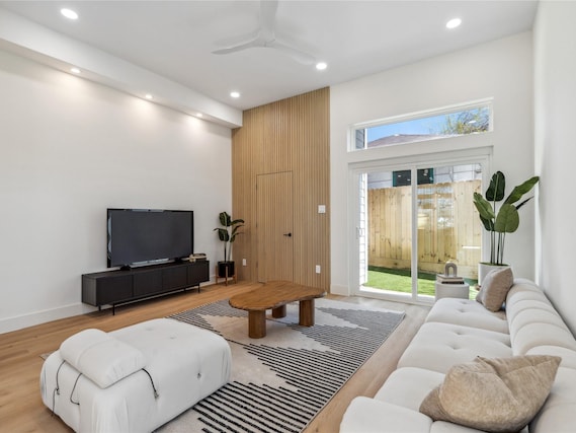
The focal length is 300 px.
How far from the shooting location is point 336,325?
350cm

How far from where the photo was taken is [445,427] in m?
1.00

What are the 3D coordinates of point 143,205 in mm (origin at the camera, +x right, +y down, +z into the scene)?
(-2282, -176, 4720)

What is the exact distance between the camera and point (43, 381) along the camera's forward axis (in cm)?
196

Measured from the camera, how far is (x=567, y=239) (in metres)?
1.88

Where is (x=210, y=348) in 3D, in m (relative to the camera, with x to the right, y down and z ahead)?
(-0.54, 0.92, 2.09)

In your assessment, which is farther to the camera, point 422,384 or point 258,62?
point 258,62

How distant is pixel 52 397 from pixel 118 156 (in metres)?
3.43

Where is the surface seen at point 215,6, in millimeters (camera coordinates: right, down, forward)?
(-761, -2193, 3121)

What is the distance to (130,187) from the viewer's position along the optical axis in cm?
457

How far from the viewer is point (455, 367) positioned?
1.03 metres

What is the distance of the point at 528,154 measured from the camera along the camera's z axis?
352 centimetres

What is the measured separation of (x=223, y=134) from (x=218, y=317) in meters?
3.81

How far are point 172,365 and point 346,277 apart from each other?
3450 millimetres

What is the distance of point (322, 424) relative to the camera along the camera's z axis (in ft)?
6.02

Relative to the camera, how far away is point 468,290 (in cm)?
346

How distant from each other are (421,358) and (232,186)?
5.18 metres

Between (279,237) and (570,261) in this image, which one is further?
(279,237)

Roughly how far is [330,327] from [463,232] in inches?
89.8

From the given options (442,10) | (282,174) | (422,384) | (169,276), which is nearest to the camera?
(422,384)

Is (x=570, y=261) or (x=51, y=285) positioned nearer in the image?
(x=570, y=261)

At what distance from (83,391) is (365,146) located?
453cm

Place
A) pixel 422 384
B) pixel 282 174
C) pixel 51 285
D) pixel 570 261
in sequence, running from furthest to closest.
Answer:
pixel 282 174, pixel 51 285, pixel 570 261, pixel 422 384
